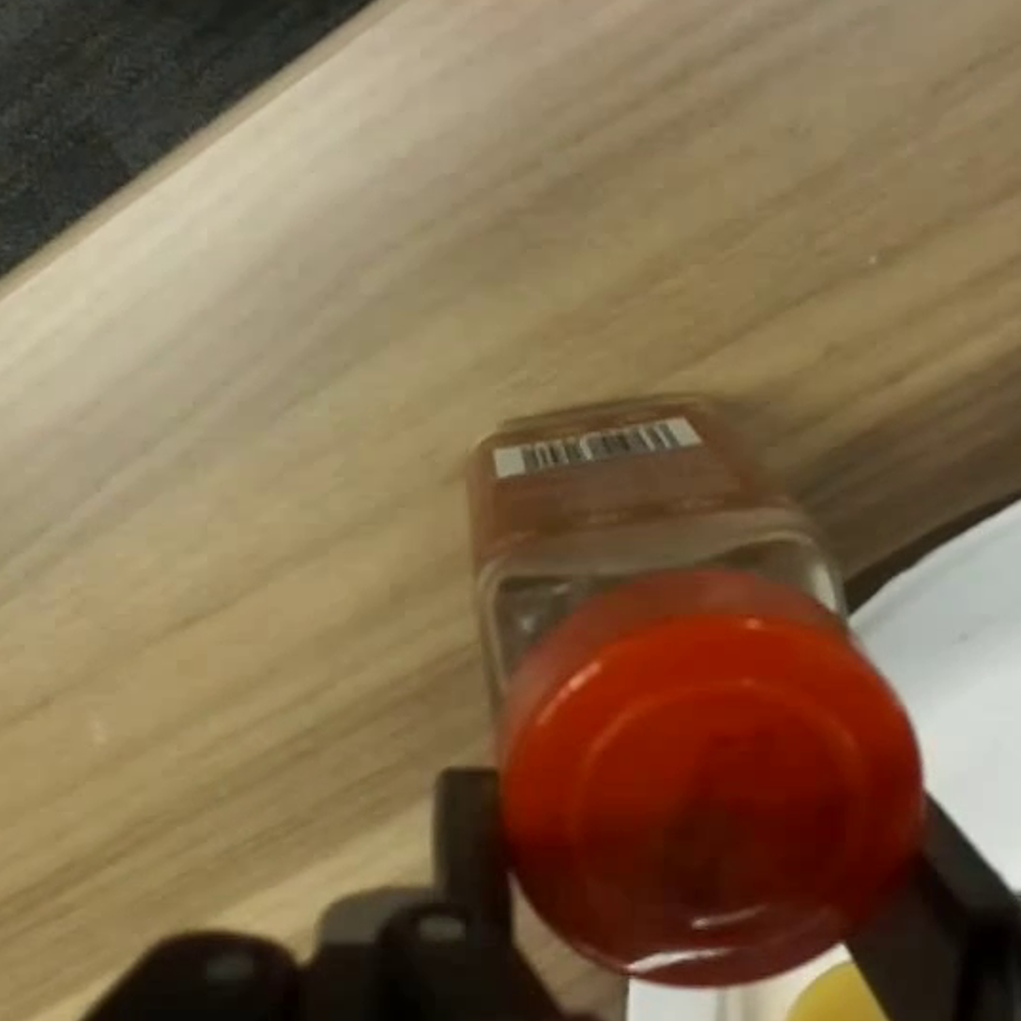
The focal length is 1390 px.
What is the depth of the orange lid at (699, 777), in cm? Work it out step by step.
True span ≈ 4.3 cm
Opposite edges: (502, 777), (921, 777)
Span in pixels = 921 - 502 = 419 px
Distance from the camera = focal length × true span / span in pixels = 1390 × 4.3 / 419 = 14.3 cm
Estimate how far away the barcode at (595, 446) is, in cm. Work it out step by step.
True span ≈ 3.0 cm
Opposite edges: (495, 463), (692, 430)
Span in pixels = √((692 - 495)² + (463 - 430)²) = 200 px
Distance from the camera = focal length × true span / span in pixels = 1390 × 3.0 / 200 = 20.9 cm
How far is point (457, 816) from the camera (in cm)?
15.3
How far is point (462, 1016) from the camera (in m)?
0.109
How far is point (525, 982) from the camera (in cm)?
11.8
